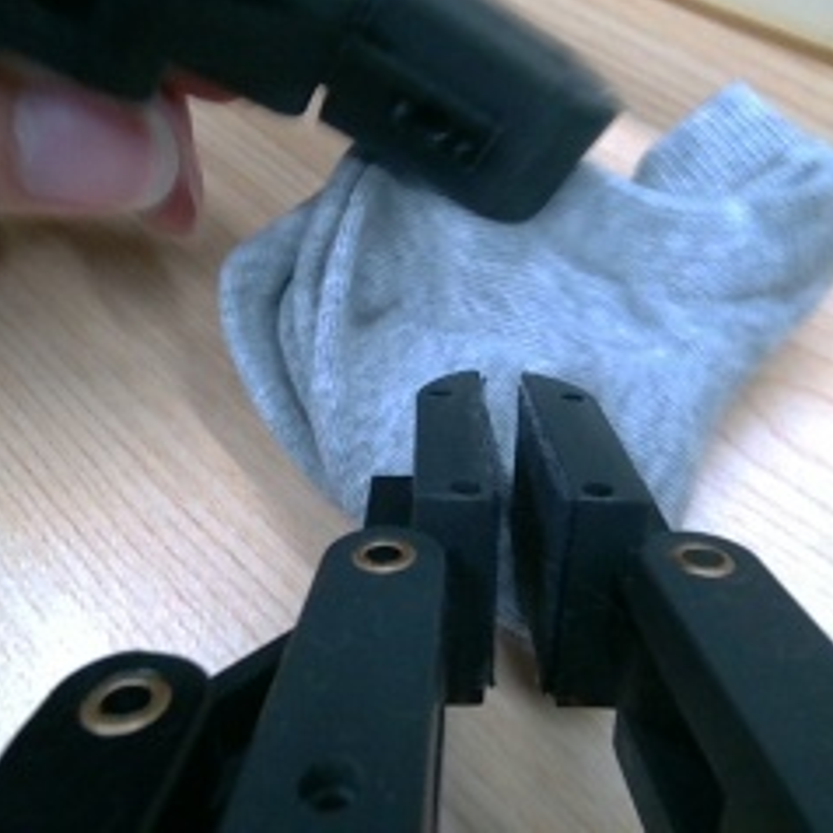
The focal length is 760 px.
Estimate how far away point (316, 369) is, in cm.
10.1
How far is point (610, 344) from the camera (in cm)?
9.9
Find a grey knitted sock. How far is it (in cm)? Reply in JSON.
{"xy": [635, 295], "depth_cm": 9.9}
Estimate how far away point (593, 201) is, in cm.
9.9
